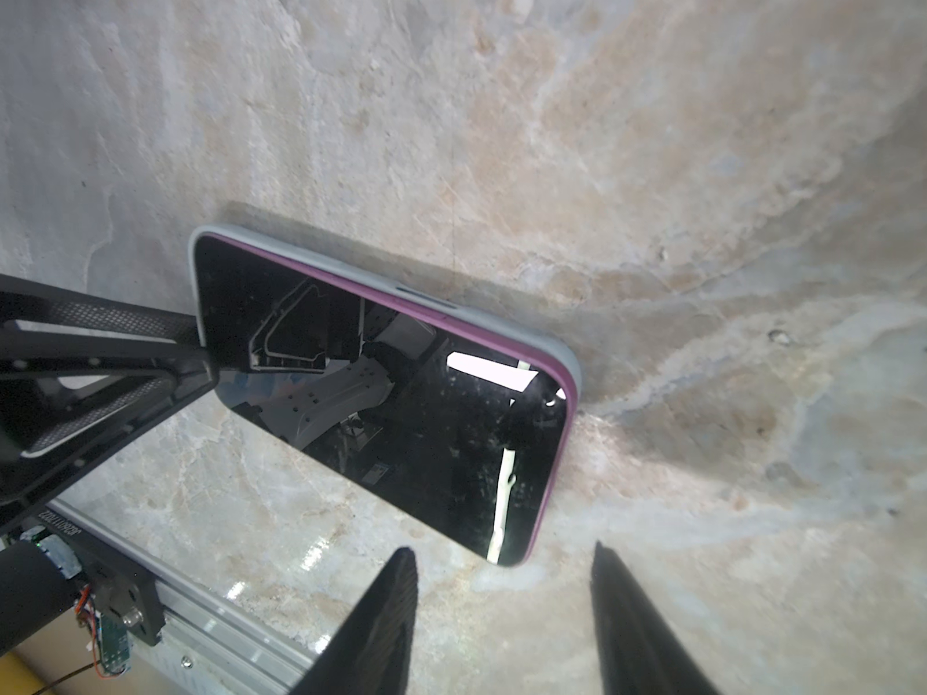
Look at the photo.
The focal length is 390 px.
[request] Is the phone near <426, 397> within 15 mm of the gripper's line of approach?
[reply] No.
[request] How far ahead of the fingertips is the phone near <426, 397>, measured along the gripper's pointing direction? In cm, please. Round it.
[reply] 4 cm.
